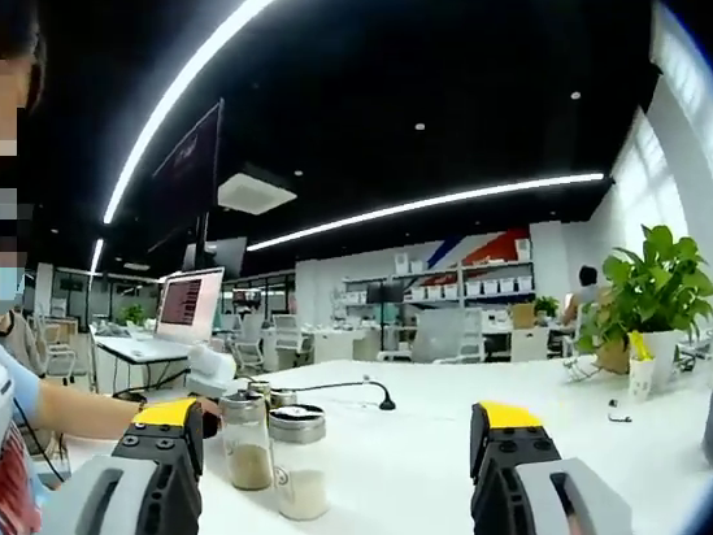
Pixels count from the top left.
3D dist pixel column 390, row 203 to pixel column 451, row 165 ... 1.2 m
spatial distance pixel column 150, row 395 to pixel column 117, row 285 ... 4.8 m
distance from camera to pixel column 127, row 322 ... 2.3 m
